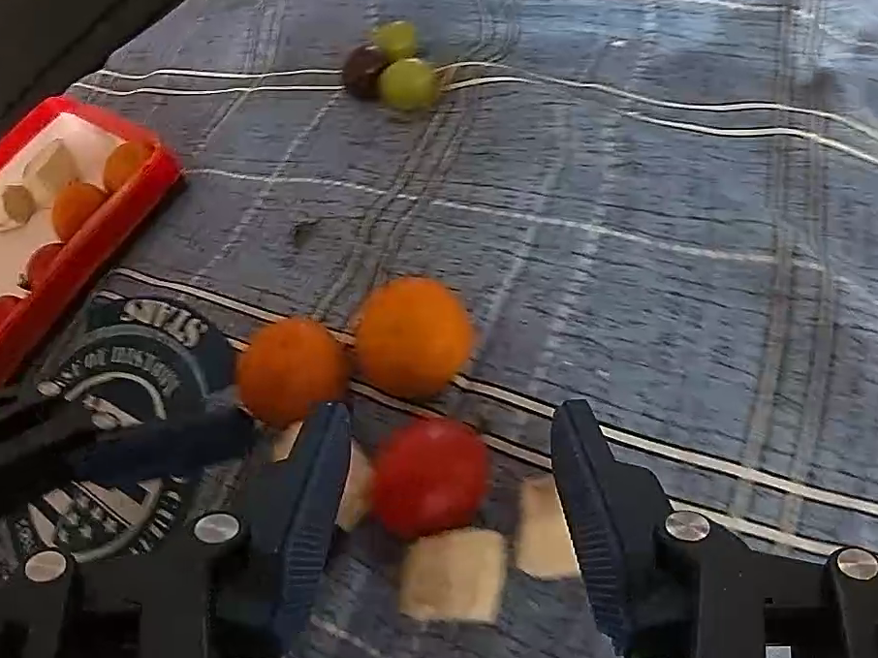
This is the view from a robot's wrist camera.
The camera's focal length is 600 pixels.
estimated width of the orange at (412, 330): 3.5 centimeters.
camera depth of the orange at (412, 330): 17.1 centimeters.
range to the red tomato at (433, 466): 14.4 centimeters.
